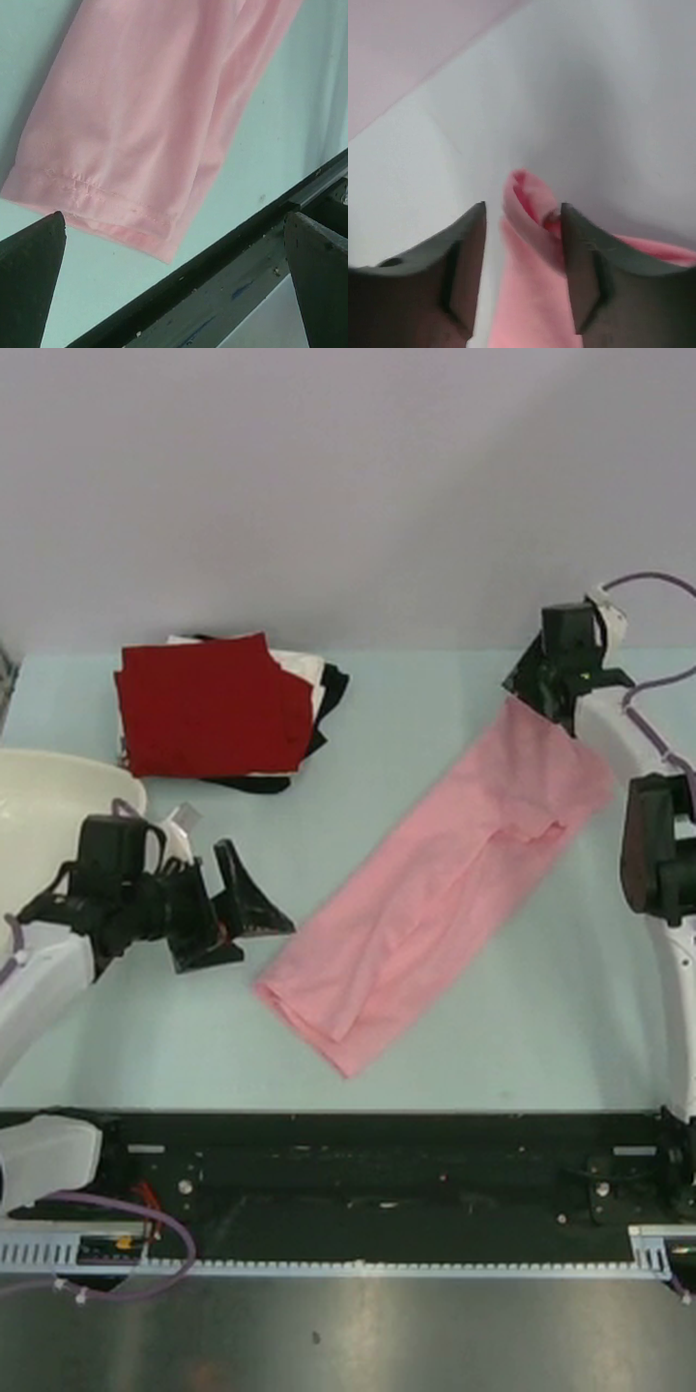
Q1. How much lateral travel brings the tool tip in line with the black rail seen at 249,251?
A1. Right by 92 millimeters.

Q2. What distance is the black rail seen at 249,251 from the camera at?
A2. 460 millimeters.

